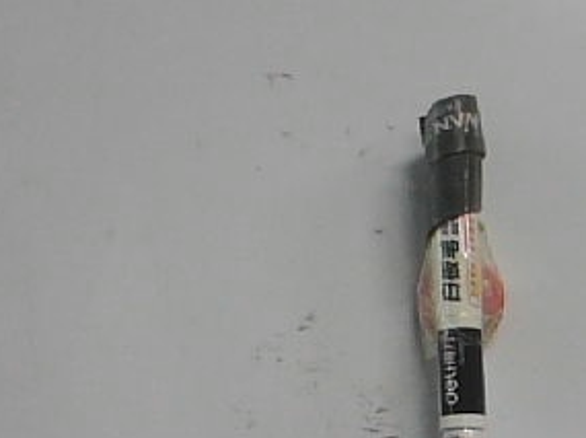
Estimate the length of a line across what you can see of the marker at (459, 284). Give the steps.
True span: about 2.6 cm
Opposite edges: (420, 284), (498, 284)
Span in the image = 498 - 420 = 78 px
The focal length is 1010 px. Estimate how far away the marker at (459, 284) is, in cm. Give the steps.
Depth = focal length * true span / span in the image = 1010 * 2.6 / 78 = 33.7 cm
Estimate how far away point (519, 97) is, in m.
0.360
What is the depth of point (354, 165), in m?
0.356
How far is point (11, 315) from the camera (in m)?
0.348
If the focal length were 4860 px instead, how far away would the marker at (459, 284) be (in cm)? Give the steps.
Depth = focal length * true span / span in the image = 4860 * 2.6 / 78 = 162.0 cm
